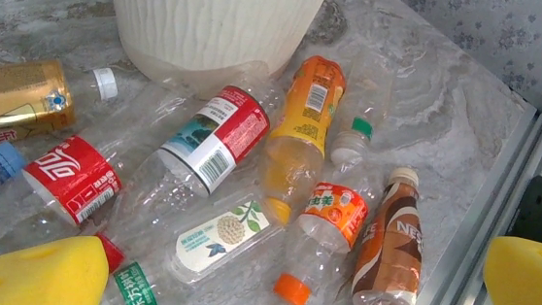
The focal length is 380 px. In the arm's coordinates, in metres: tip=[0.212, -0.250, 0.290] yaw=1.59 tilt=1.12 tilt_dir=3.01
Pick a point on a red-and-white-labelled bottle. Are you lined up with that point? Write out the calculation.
Red-and-white-labelled bottle: pixel (217, 136)
Going straight down, the gripper lands: below the image
Offset right in the image ≈ -0.012 m
Offset up in the image ≈ 0.164 m
Image right, in the arm's axes = (cos(yaw), sin(yaw)) = (cos(1.59), sin(1.59)) = (-0.019, 1.000)
Image up, in the arm's axes = (-sin(yaw), cos(yaw)) = (-1.000, -0.019)
Move = offset right * image right + offset up * image up = -0.012 * (-0.019, 1.000) + 0.164 * (-1.000, -0.019) = (-0.164, -0.015) m
Goal = tip + move = (0.212, -0.250) + (-0.164, -0.015) = (0.048, -0.265) m
Length of the move = sqrt((-0.164)^2 + (-0.015)^2) = 0.165 m
Lined up (within 0.02 m)? 0.165 >= 0.02, so no
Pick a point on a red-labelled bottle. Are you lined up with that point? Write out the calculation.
Red-labelled bottle: pixel (71, 179)
Going straight down, the gripper lands: below the image
Offset right in the image ≈ -0.117 m
Offset up in the image ≈ 0.109 m
Image right, in the arm's axes = (cos(yaw), sin(yaw)) = (cos(1.59), sin(1.59)) = (-0.019, 1.000)
Image up, in the arm's axes = (-sin(yaw), cos(yaw)) = (-1.000, -0.019)
Move = offset right * image right + offset up * image up = -0.117 * (-0.019, 1.000) + 0.109 * (-1.000, -0.019) = (-0.107, -0.119) m
Goal = tip + move = (0.212, -0.250) + (-0.107, -0.119) = (0.105, -0.369) m
Length of the move = sqrt((-0.107)^2 + (-0.119)^2) = 0.160 m
Lined up (within 0.02 m)? 0.160 >= 0.02, so no
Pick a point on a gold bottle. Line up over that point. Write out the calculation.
Gold bottle: pixel (18, 100)
Going straight down, the gripper lands: below the image
Offset right in the image ≈ -0.179 m
Offset up in the image ≈ 0.173 m
Image right, in the arm's axes = (cos(yaw), sin(yaw)) = (cos(1.59), sin(1.59)) = (-0.019, 1.000)
Image up, in the arm's axes = (-sin(yaw), cos(yaw)) = (-1.000, -0.019)
Move = offset right * image right + offset up * image up = -0.179 * (-0.019, 1.000) + 0.173 * (-1.000, -0.019) = (-0.170, -0.182) m
Goal = tip + move = (0.212, -0.250) + (-0.170, -0.182) = (0.042, -0.432) m
Length of the move = sqrt((-0.170)^2 + (-0.182)^2) = 0.249 m
Lined up to begin with (within 0.02 m)? 0.249 >= 0.02, so no
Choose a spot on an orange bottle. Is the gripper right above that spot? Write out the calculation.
Orange bottle: pixel (304, 114)
Going straight down, the gripper lands: below the image
Offset right in the image ≈ 0.074 m
Offset up in the image ≈ 0.215 m
Image right, in the arm's axes = (cos(yaw), sin(yaw)) = (cos(1.59), sin(1.59)) = (-0.019, 1.000)
Image up, in the arm's axes = (-sin(yaw), cos(yaw)) = (-1.000, -0.019)
Move = offset right * image right + offset up * image up = 0.074 * (-0.019, 1.000) + 0.215 * (-1.000, -0.019) = (-0.216, 0.070) m
Goal = tip + move = (0.212, -0.250) + (-0.216, 0.070) = (-0.004, -0.180) m
Length of the move = sqrt((-0.216)^2 + 0.070^2) = 0.227 m
Lined up (within 0.02 m)? 0.227 >= 0.02, so no
